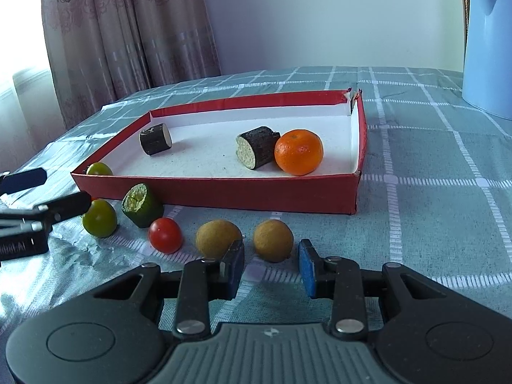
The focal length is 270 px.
Q1. I'm about to grab the small longan-like fruit seen at (272, 236). How wide is it (inches)? No need to be exact.
A1. 1

Q2. What depth does the camera see the bright orange mandarin seen at (298, 153) at (inches)? No need to be exact.
A2. 9

Q3. Checking: how far is the green round fruit seen at (99, 221) from the small longan-like fruit seen at (272, 236) (inches)? No need to be exact.
A3. 6

Q4. Taking depth into account, what's the distance between the bright orange mandarin seen at (298, 153) and the tall blue jug seen at (485, 79) (inches)? No need to be exact.
A4. 14

Q5. between the red cherry tomato seen at (164, 234) and the tall blue jug seen at (485, 79) which is further from camera
A5. tall blue jug

